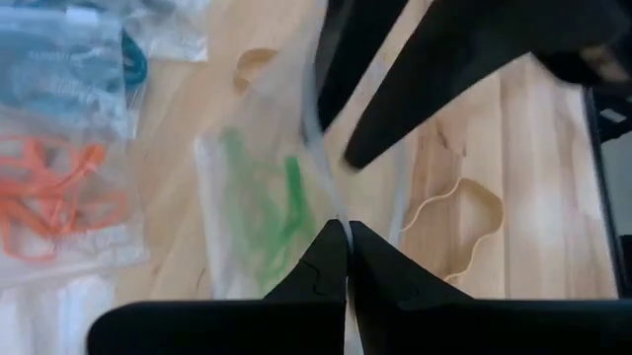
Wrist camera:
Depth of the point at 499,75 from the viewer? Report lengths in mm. Roughly 399 millimeters
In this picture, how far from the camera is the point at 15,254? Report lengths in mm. Roughly 179 millimeters
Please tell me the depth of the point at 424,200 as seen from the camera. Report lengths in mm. Roughly 286 millimeters
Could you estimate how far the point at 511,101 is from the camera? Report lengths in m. Roughly 0.386 meters
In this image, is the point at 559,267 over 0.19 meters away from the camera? Yes
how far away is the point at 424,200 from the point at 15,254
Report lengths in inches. Roughly 11.3 inches
